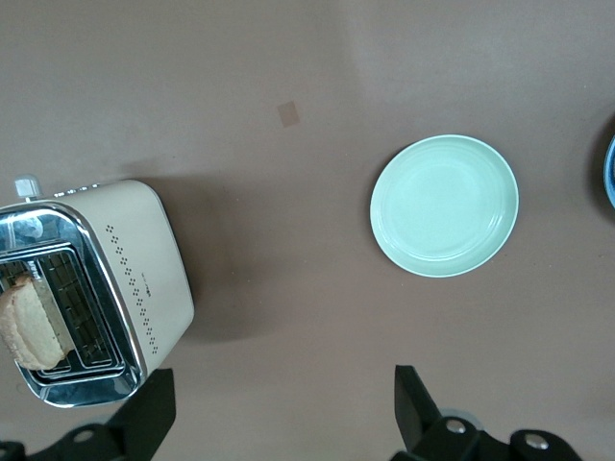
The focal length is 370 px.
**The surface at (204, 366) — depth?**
635 millimeters

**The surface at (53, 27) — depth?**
496 millimeters

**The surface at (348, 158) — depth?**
520 millimeters

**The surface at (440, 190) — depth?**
518 millimeters

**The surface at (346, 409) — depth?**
642 millimeters

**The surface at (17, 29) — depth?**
499 millimeters

